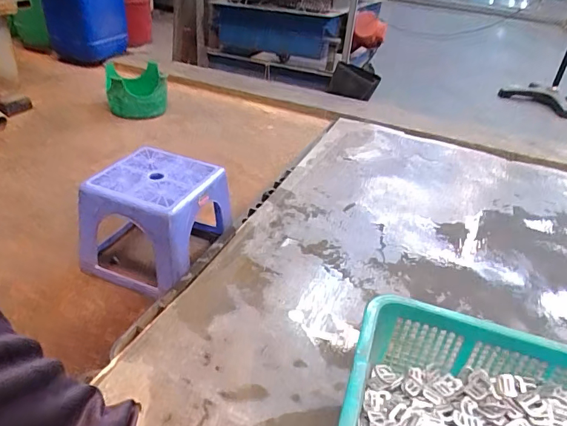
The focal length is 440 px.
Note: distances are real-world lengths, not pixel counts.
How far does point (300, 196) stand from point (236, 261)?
305 mm

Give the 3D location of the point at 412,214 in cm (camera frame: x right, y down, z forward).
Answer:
(32.3, 0.4, 110.3)

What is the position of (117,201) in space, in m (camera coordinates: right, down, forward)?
(-0.312, -0.021, 0.824)

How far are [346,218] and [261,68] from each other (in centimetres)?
187.0

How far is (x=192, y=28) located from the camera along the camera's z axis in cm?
204.1

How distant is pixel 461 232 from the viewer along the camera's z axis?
0.992 metres

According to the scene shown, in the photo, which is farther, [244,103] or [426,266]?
[244,103]

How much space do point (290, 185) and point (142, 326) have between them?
55.2cm

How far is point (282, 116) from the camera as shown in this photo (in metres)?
2.019

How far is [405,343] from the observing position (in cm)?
61.1

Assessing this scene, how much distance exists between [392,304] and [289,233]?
352 mm

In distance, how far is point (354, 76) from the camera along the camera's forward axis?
231.0cm

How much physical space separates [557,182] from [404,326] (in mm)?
1092

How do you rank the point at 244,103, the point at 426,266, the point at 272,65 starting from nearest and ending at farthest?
the point at 426,266 < the point at 244,103 < the point at 272,65

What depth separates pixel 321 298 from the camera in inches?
29.34

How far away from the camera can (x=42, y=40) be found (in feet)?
6.888

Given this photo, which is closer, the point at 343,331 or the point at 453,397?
the point at 453,397

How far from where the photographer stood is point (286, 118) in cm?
201.2

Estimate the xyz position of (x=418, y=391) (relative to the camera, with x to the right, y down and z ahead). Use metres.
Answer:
(0.179, 0.236, 0.583)

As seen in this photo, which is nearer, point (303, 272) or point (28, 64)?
point (303, 272)

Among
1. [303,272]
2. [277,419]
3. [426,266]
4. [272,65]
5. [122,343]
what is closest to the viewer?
[277,419]

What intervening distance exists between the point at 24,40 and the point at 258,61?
1215mm

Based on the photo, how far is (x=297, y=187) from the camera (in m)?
1.098
